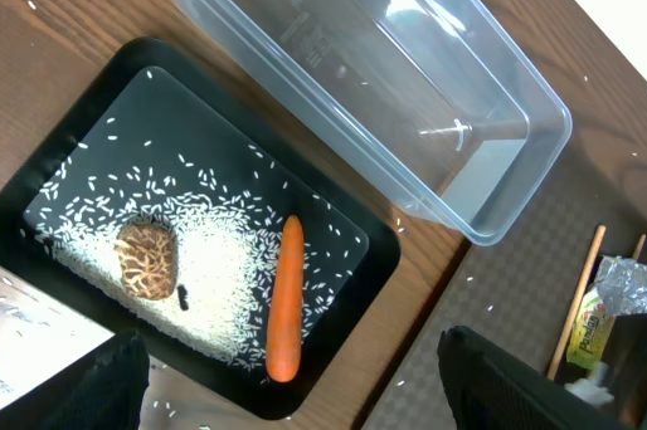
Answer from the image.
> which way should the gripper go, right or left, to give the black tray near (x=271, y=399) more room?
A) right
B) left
A) right
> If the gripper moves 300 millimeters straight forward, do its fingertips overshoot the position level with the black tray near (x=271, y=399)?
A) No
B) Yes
B) Yes
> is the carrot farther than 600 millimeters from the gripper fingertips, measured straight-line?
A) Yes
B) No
B) No
